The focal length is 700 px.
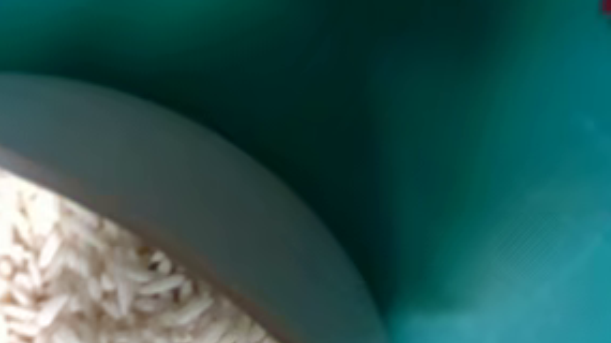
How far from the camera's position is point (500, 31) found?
9.5cm

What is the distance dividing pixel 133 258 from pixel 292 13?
0.040m

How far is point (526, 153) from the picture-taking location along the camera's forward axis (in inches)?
3.96

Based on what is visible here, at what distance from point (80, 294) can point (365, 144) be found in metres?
0.046

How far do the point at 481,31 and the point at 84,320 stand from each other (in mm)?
69

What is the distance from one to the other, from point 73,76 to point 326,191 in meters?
0.040

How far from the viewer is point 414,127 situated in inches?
4.03

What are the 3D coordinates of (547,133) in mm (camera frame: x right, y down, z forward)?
(35, -6, 99)

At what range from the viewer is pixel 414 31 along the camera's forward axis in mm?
97

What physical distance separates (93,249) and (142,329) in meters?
0.013

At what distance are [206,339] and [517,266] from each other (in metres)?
0.049

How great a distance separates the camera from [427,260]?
110 mm

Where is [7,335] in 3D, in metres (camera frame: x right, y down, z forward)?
(-0.043, 0.024, 0.107)

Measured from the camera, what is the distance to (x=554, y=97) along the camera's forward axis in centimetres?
9.7

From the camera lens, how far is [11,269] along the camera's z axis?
10.4cm

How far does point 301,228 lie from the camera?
9.8cm

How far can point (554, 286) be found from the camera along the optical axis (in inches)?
4.25

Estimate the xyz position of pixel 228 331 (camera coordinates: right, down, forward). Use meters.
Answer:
(-0.011, 0.023, 0.103)
